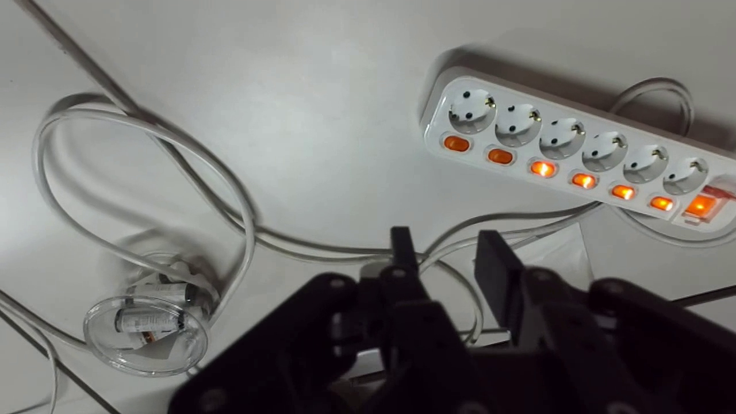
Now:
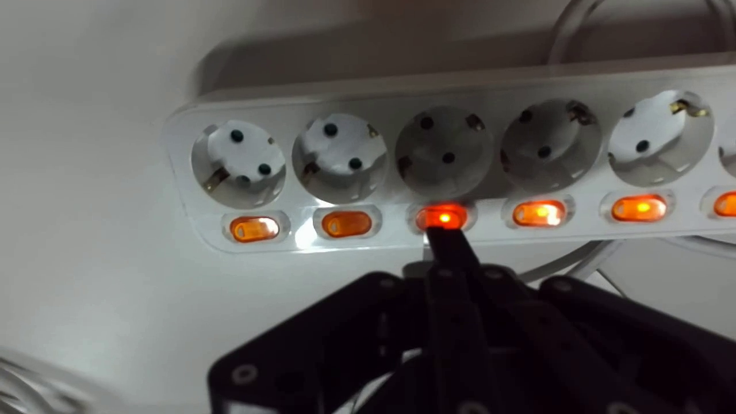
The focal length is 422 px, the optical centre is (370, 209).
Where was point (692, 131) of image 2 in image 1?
[656, 165]
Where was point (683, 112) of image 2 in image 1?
[656, 155]
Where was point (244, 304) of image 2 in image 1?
[393, 183]
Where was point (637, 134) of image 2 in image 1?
[633, 159]
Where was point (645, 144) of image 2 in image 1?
[635, 164]
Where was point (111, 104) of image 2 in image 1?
[398, 50]
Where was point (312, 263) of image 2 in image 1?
[444, 171]
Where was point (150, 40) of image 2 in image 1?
[438, 27]
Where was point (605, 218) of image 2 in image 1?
[608, 191]
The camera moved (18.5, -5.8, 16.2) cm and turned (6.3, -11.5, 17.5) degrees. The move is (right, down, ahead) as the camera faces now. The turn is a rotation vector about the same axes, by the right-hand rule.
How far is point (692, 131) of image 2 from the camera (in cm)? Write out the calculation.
Same point in image 1: (656, 165)
Lens distortion: small
Corrected for the turn = (656, 165) rotated by (-6.3, 11.5, -17.5) degrees = (767, 96)
Disparity in x = 767 - 692 = 75 px
Pixels from centre = 767 - 370 = 397 px
Depth = (focal length × move right - pixels from centre × move ahead) / disparity = (422 × 18.5 - 397 × 16.2) / 75 = (7807 - 6431.4) / 75 = 1375.6 / 75 = 18.3 cm
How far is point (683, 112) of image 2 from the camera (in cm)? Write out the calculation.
Same point in image 1: (656, 155)
Lens distortion: small
Corrected for the turn = (656, 155) rotated by (-6.3, 11.5, -17.5) degrees = (762, 86)
Disparity in x = 762 - 683 = 79 px
Pixels from centre = 762 - 370 = 392 px
Depth = (focal length × move right - pixels from centre × move ahead) / disparity = (422 × 18.5 - 392 × 16.2) / 79 = (7807 - 6350.4) / 79 = 1456.6 / 79 = 18.4 cm
